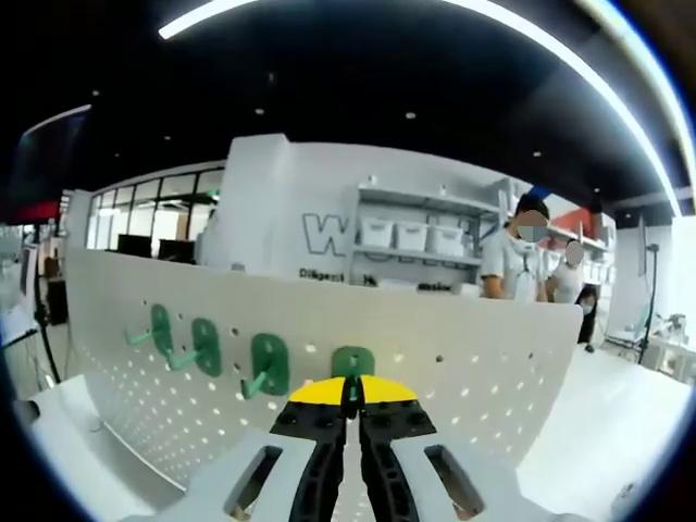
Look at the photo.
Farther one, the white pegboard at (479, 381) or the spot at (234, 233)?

The spot at (234, 233) sits farther back.

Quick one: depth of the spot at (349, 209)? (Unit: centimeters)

Around 262.6 cm.

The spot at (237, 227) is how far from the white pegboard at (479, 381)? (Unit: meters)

Roughly 2.762 m.

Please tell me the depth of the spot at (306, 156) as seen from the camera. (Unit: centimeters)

That's 261.5 cm.

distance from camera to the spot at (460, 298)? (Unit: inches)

5.0 in from the camera.

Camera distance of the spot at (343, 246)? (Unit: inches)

It's roughly 104.2 in from the lens.

